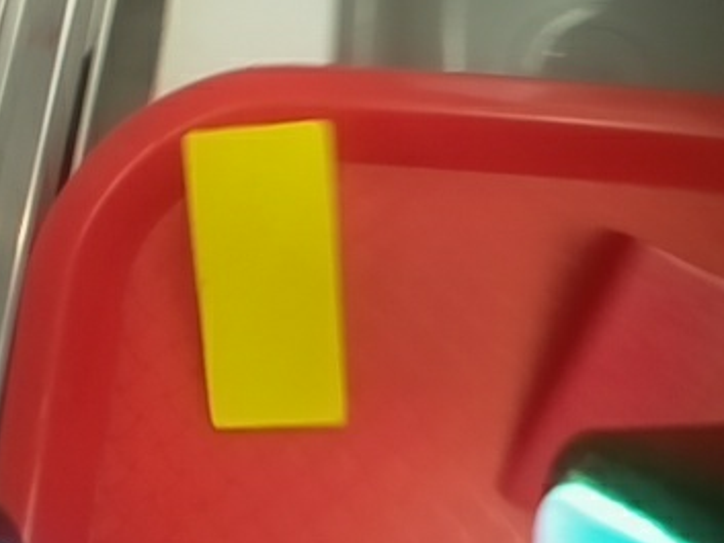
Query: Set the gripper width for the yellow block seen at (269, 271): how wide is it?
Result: 3.1cm
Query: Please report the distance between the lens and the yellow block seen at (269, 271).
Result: 14.2cm
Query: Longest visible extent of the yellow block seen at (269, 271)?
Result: 6.4cm
